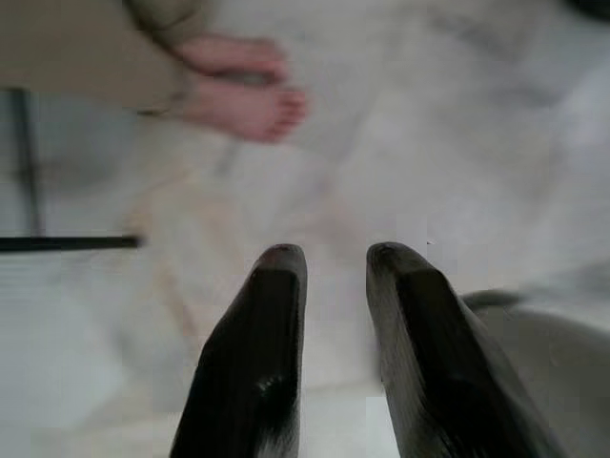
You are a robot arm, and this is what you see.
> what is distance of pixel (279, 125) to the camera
approx. 65.3 centimeters
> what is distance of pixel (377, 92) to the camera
approx. 66.6 centimeters
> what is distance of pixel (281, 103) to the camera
approx. 64.9 centimeters
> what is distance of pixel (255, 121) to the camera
approx. 64.7 centimeters
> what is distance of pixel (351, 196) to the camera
approx. 64.1 centimeters
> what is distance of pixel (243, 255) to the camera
approx. 65.4 centimeters
